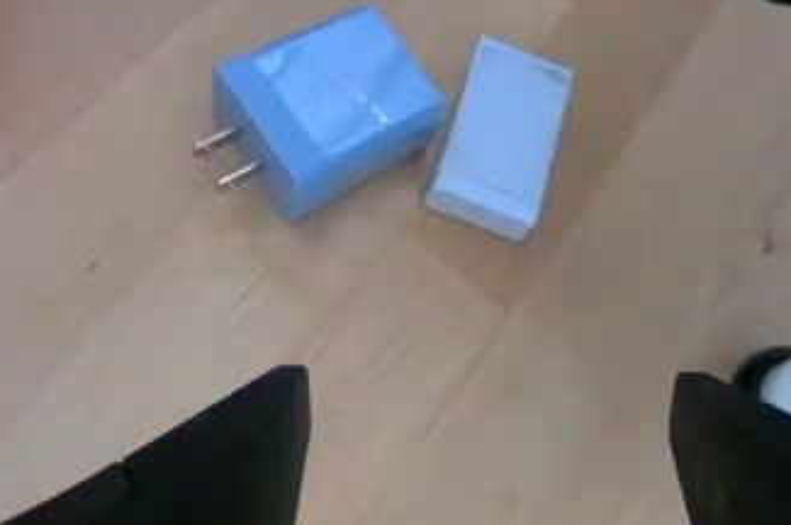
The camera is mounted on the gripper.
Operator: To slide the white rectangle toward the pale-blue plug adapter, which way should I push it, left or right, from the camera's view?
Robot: Left.
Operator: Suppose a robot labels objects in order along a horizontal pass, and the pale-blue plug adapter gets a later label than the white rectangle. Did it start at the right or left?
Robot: Right.
